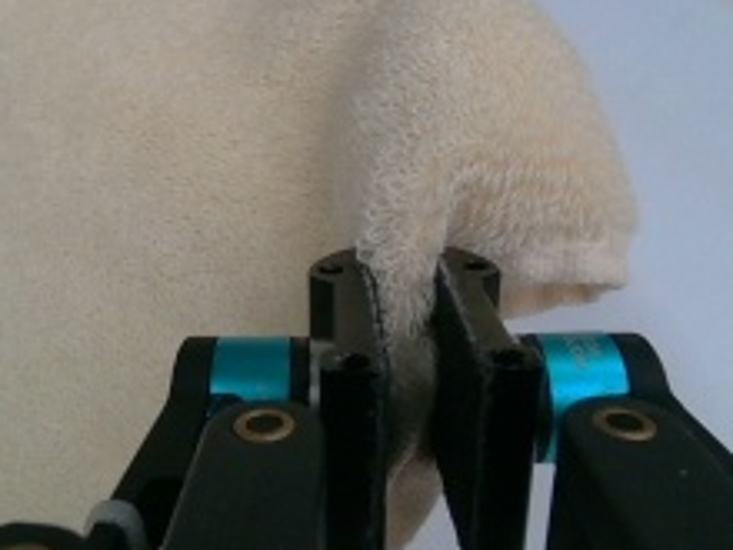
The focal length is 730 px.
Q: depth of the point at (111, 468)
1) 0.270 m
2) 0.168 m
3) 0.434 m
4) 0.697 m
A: 2
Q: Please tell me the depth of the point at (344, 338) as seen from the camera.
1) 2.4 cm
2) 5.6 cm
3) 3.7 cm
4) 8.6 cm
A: 4
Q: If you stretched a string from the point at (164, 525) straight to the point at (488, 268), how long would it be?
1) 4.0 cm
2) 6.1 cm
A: 2
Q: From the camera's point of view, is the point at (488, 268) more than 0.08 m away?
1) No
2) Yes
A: 2
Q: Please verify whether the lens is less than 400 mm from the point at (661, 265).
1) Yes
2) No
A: 1
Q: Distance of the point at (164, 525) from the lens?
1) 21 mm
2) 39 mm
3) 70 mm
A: 3
